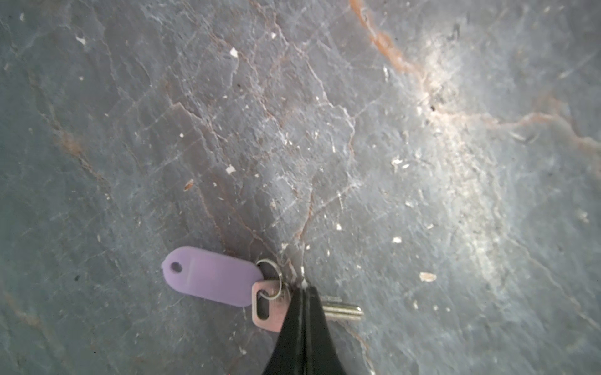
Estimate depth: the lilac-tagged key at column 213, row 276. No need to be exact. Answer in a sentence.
From the lens, the lilac-tagged key at column 213, row 276 is about 4in away.
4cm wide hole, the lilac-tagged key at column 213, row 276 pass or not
yes
